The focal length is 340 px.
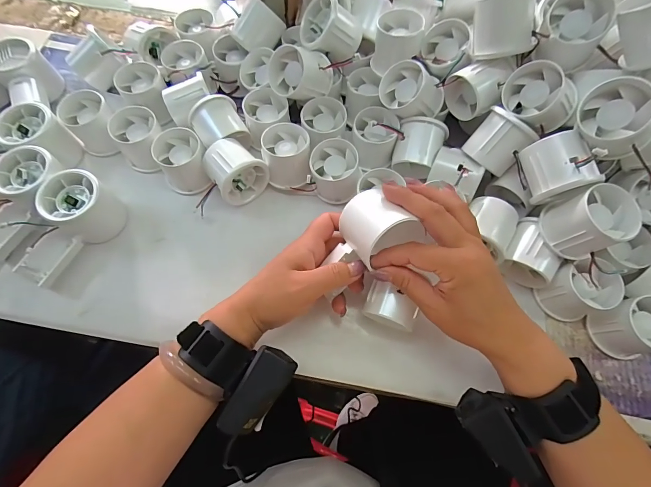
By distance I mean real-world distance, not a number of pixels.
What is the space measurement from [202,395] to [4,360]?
471 mm

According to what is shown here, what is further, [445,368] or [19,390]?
[19,390]

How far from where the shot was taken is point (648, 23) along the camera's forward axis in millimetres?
278

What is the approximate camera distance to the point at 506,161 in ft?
1.133

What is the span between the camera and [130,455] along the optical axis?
245mm

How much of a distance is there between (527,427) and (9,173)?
1.711 ft

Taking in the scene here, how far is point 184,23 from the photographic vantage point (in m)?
0.439

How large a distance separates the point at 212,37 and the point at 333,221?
0.307m

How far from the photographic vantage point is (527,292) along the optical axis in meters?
0.362

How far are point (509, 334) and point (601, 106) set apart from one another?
0.212 meters

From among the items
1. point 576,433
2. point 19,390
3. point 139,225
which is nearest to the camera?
point 576,433

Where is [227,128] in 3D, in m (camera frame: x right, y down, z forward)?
(-0.110, -0.129, 0.383)

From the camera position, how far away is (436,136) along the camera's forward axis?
376 millimetres

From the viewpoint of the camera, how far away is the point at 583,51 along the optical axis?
31.9 centimetres

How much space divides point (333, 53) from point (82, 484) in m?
0.450

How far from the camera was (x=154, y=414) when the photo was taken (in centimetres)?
25.3

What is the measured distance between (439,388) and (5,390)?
609 millimetres

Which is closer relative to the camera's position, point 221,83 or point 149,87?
point 149,87

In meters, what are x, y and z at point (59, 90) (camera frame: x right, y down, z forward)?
(-0.343, -0.198, 0.441)

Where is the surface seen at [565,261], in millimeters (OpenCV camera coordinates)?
(229, 17, 326)

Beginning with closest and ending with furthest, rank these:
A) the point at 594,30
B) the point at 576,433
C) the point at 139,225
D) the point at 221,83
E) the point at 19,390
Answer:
the point at 576,433 → the point at 594,30 → the point at 139,225 → the point at 221,83 → the point at 19,390

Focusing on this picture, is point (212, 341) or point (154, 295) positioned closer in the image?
point (212, 341)

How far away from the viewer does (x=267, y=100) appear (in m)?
0.404
